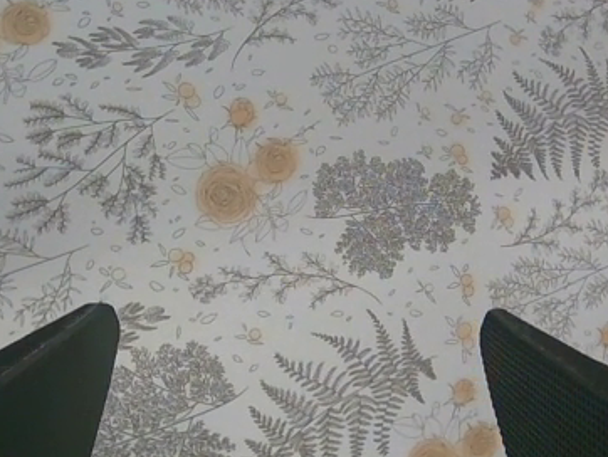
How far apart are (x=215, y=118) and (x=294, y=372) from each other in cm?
17.4

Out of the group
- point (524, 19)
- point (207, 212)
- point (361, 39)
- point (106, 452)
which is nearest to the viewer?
point (106, 452)

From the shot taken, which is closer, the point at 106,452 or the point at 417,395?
the point at 106,452

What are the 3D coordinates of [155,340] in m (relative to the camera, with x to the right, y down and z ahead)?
(-0.092, 0.069, 0.406)

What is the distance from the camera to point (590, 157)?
0.532 m

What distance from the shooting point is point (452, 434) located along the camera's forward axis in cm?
46.7

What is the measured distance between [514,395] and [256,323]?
31.3 cm

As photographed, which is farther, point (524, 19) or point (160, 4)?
point (524, 19)

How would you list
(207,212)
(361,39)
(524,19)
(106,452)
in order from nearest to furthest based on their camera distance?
1. (106,452)
2. (207,212)
3. (361,39)
4. (524,19)

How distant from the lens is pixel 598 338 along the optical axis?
0.517 meters

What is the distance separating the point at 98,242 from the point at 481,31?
0.325 meters

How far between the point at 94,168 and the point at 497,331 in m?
0.323

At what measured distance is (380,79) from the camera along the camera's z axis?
476mm

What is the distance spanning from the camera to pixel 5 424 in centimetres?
9.5

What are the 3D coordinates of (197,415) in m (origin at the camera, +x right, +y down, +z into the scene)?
(-0.067, 0.117, 0.409)

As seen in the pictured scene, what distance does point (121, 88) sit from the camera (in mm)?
415

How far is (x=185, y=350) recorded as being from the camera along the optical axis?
0.411 m

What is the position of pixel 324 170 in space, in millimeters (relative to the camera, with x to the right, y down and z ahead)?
(14, -40, 454)

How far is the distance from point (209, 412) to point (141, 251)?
110 millimetres

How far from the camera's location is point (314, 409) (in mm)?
435

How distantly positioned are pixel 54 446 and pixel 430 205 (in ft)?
1.290

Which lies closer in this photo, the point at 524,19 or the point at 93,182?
the point at 93,182

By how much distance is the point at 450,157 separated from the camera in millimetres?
489
